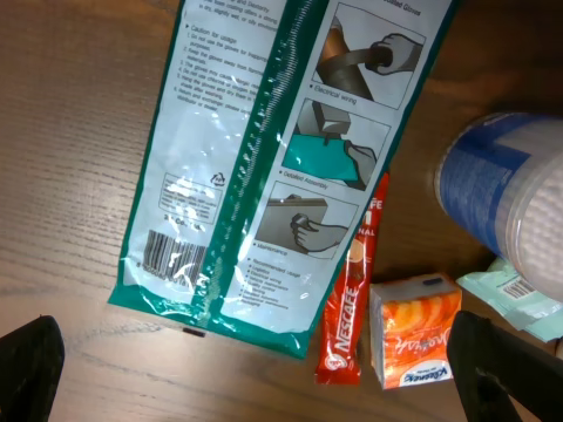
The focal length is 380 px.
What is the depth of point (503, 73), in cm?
21.3
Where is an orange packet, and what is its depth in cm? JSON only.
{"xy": [414, 304], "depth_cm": 23.4}
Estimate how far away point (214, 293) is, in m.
0.244
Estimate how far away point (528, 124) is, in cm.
18.2
